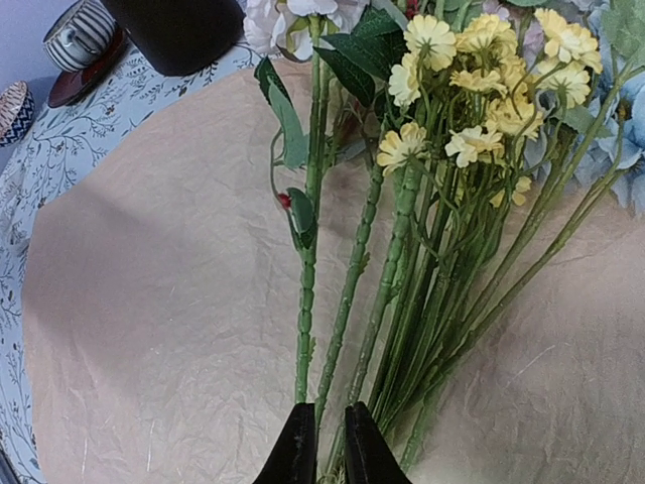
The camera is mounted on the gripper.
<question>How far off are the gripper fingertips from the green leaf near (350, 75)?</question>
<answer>14.2cm</answer>
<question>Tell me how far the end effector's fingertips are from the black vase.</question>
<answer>27.9cm</answer>
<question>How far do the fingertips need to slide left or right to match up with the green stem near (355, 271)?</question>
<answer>Right by 1.2cm</answer>
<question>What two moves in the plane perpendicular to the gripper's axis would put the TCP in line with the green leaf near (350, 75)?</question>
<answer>Right by 1.1cm, up by 9.4cm</answer>
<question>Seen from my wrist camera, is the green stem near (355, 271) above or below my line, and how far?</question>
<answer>Up by 1.5cm</answer>
